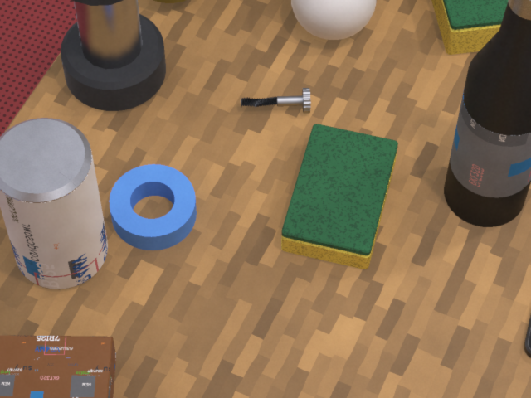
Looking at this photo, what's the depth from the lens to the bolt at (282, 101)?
105.6cm.

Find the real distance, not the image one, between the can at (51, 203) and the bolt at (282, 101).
23.9cm.

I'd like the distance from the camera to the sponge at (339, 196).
99.3cm.

